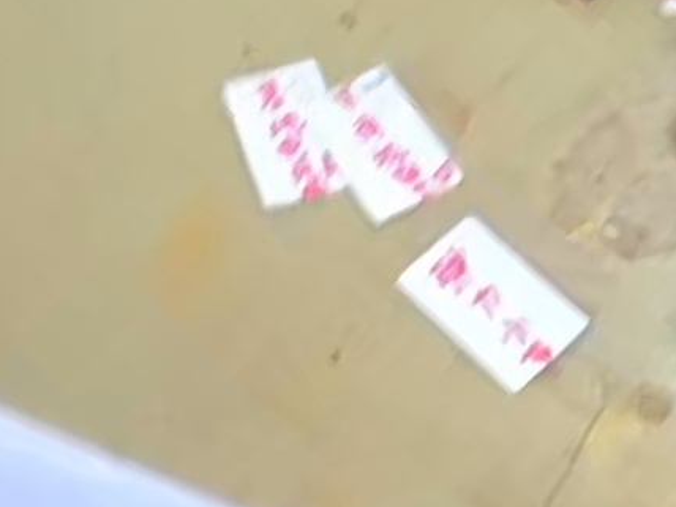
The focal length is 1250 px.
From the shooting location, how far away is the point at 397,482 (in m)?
0.663

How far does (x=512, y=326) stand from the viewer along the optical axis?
69.6 cm

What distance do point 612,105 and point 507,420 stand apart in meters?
0.209

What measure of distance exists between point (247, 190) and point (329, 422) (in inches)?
6.01

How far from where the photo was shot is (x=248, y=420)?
2.219 feet

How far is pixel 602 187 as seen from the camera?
73.6 cm

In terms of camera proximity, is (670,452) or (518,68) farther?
(518,68)

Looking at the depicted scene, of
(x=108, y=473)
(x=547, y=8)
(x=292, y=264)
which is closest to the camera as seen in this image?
(x=108, y=473)

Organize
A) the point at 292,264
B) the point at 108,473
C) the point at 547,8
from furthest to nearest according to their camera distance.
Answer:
the point at 547,8
the point at 292,264
the point at 108,473

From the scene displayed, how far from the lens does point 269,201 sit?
0.732 meters

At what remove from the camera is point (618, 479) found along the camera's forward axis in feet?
2.178

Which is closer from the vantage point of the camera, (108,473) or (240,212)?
(108,473)

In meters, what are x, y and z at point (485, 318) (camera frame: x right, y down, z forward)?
(0.081, 0.036, 0.698)

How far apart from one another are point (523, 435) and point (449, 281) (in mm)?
94

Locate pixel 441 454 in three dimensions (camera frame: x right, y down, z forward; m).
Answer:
(0.055, 0.107, 0.671)

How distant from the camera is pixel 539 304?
698 millimetres

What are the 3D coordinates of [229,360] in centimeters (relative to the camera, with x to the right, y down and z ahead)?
(-6.0, 6.0, 69.4)

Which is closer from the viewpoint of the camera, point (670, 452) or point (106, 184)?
point (670, 452)

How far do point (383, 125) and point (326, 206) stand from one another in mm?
62

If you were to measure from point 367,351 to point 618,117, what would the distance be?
0.697 feet

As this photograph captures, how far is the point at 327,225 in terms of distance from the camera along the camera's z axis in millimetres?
726

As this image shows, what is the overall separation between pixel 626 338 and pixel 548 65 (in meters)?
0.181

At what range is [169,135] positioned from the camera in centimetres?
77.9
